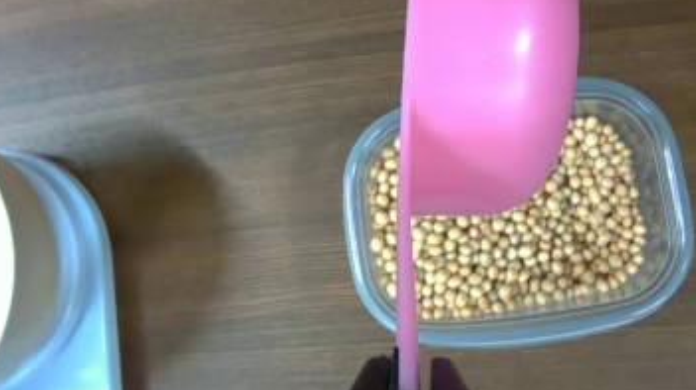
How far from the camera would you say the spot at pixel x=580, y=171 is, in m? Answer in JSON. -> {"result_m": 0.326}
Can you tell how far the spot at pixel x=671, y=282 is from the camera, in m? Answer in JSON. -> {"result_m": 0.279}
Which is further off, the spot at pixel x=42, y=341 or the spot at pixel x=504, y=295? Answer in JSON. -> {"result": "spot at pixel x=42, y=341"}
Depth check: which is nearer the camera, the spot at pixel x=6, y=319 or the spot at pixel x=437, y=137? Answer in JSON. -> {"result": "spot at pixel x=437, y=137"}
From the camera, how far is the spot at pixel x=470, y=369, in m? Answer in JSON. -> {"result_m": 0.367}
